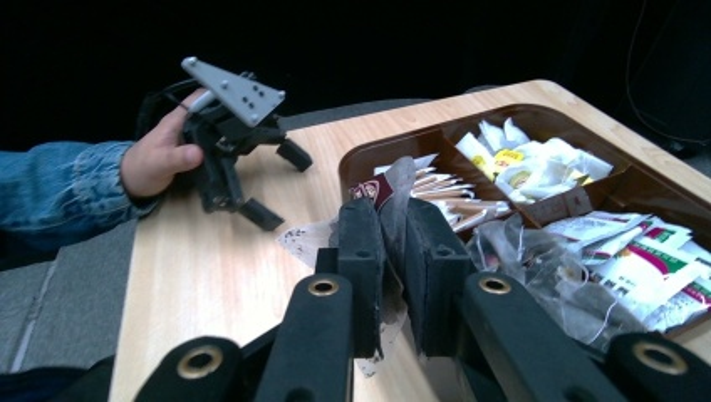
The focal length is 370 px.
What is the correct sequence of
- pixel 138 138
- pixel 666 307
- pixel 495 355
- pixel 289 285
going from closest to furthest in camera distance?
1. pixel 495 355
2. pixel 666 307
3. pixel 289 285
4. pixel 138 138

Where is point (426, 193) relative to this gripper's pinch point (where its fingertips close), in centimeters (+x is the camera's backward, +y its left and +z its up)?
(-22.6, -5.8, 1.3)

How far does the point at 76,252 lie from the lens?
4.057ft

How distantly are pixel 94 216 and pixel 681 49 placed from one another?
1.691 m

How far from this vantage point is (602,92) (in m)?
1.398

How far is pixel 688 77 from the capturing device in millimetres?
1240

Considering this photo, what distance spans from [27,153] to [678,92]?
1.762 metres

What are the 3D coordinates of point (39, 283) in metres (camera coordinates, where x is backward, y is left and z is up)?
(-1.151, 1.004, -0.265)

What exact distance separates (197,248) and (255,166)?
130mm

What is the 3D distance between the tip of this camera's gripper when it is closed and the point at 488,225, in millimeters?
196

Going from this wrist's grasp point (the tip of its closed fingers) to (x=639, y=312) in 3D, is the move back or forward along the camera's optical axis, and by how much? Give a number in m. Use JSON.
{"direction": "forward", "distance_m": 0.128}

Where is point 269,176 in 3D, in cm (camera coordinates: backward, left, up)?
(-43.1, 10.1, 2.8)

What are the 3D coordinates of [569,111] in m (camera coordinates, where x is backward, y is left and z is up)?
(-0.498, -0.295, 0.123)

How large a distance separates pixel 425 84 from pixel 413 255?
3.915 ft

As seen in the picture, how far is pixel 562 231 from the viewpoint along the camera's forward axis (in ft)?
1.013

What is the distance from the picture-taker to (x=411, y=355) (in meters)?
0.272

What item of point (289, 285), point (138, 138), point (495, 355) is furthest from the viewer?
point (138, 138)

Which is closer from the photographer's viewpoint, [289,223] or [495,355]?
[495,355]

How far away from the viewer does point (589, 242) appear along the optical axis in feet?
0.901

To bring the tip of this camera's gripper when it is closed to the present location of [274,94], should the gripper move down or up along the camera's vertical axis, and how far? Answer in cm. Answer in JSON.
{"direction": "up", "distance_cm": 10.5}

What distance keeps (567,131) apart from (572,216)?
0.099 metres

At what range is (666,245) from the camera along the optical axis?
0.908 feet

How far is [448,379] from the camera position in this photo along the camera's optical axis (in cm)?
22.6

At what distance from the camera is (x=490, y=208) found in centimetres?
30.2

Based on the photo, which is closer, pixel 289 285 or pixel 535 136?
pixel 289 285

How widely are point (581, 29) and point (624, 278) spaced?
121.8 centimetres
